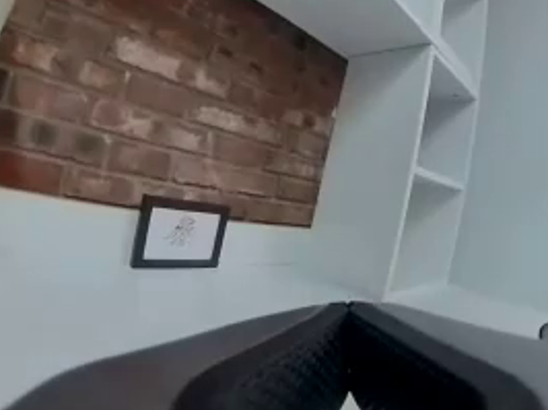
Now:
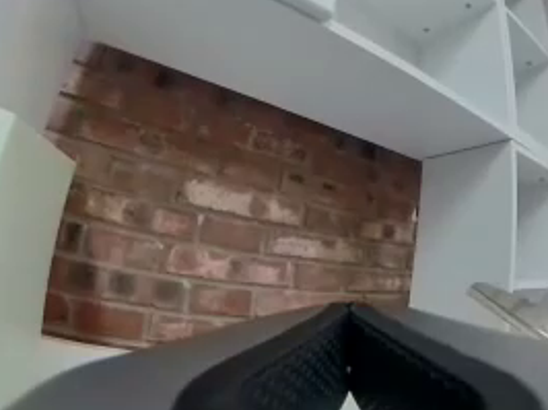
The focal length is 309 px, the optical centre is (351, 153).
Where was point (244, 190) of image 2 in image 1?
[173, 55]
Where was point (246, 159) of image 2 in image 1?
[178, 25]
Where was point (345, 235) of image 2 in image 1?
[266, 116]
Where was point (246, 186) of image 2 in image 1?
[175, 51]
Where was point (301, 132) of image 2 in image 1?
[236, 10]
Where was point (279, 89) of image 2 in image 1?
out of view
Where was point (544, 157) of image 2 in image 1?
[461, 73]
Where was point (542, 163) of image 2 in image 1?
[458, 78]
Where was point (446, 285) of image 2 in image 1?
[354, 178]
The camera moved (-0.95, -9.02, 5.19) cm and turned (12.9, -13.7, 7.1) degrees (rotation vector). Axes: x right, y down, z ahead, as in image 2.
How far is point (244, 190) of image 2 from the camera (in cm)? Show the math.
In image 1: (173, 55)
Lens distortion: too large to triangulate
Estimated depth ≈ 55.3 cm
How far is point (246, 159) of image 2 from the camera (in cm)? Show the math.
In image 1: (178, 25)
Lens distortion: too large to triangulate
Estimated depth ≈ 56.4 cm
